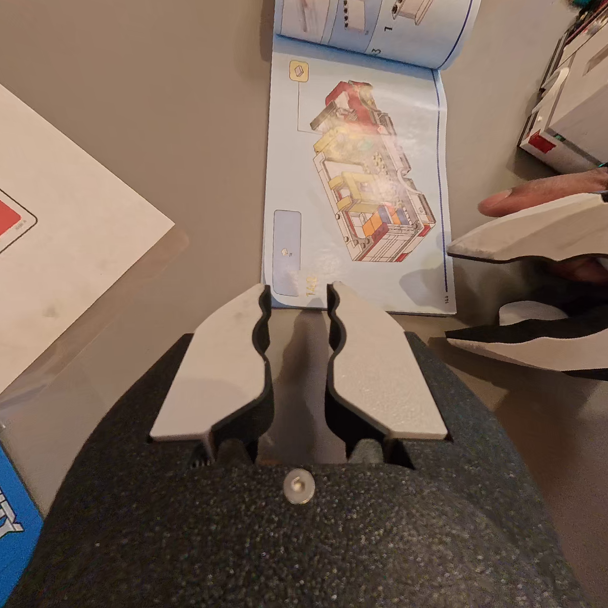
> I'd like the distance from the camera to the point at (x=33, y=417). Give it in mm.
129 mm or so.
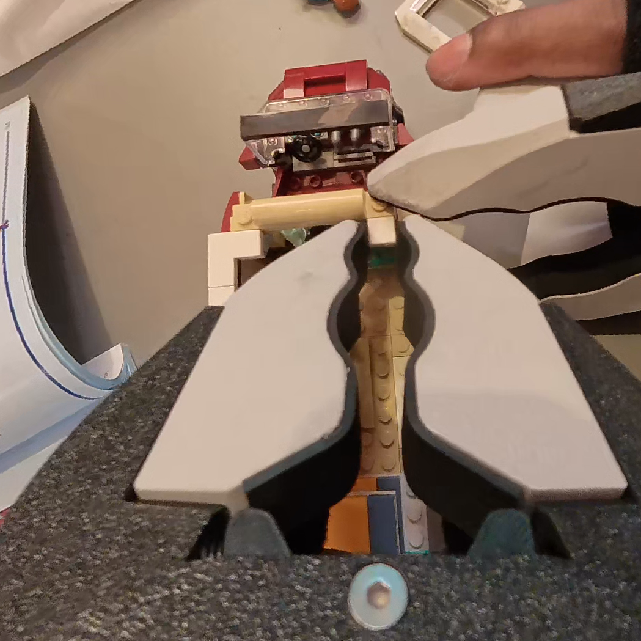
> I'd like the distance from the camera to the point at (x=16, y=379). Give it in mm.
189 mm or so.
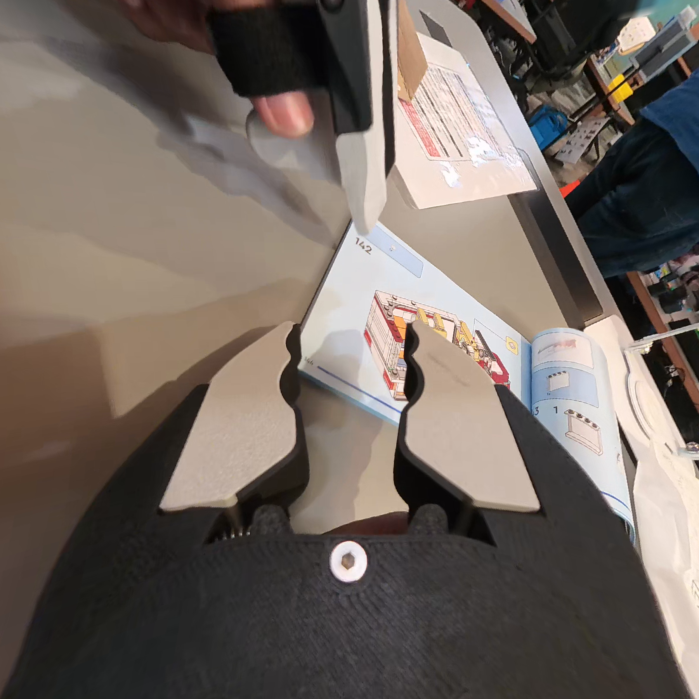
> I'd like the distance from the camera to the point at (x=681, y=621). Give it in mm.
235 mm or so.
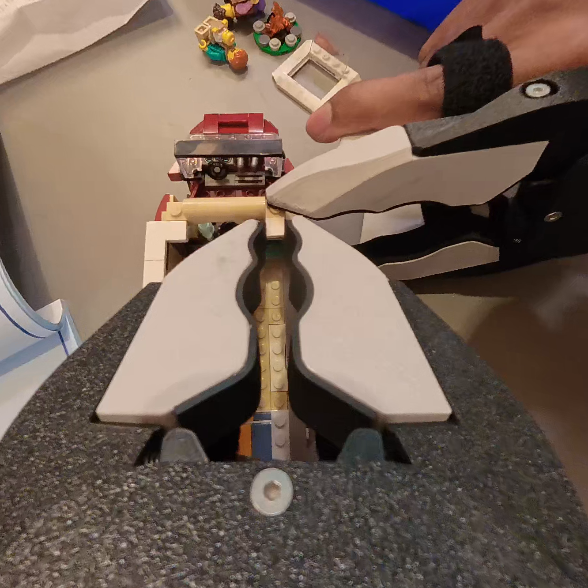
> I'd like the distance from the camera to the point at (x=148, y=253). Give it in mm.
137 mm or so.
